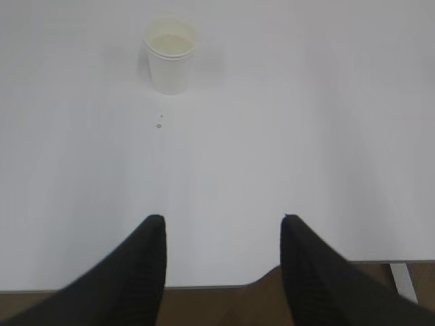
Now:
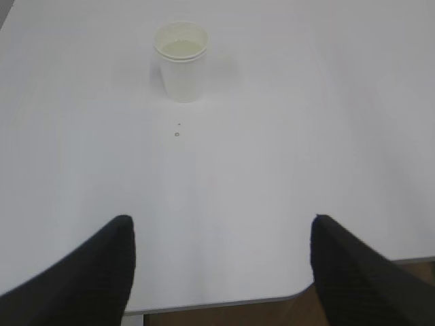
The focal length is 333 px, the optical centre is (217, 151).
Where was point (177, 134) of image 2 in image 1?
[158, 125]
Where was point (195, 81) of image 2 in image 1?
[181, 78]
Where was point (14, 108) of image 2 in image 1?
[0, 83]
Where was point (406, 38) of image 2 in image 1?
[383, 53]
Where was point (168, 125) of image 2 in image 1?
[151, 116]
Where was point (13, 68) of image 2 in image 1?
[1, 41]
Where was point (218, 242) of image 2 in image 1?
[188, 233]
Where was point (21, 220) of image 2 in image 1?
[4, 197]
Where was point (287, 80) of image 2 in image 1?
[268, 83]
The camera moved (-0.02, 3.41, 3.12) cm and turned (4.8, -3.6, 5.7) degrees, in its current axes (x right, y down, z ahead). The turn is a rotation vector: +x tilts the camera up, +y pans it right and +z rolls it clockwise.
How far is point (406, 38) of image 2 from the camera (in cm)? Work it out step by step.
Match in image 1: (383, 53)
Lens distortion: small
Without the rotation = (383, 53) rotated by (-4.8, 3.6, -5.7) degrees = (396, 63)
Shift in y = 63 - 38 = 25 px
Pixels from centre = 63 - 151 = -88 px
Depth = (focal length · move down - pixels from centre · move ahead) / shift = (333 · 3.41 - (-88) · 3.12) / 25 = (1135.53 - (-274.56)) / 25 = 1410.09 / 25 = 56.4 cm
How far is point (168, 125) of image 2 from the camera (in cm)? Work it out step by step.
Match in image 1: (151, 116)
Lens distortion: small
Without the rotation = (151, 116) rotated by (-4.8, 3.6, -5.7) degrees = (171, 150)
Shift in y = 150 - 125 = 25 px
Pixels from centre = 150 - 151 = -1 px
Depth = (focal length · move down - pixels from centre · move ahead) / shift = (333 · 3.41 - (-1) · 3.12) / 25 = (1135.53 - (-3.12)) / 25 = 1138.65 / 25 = 45.5 cm
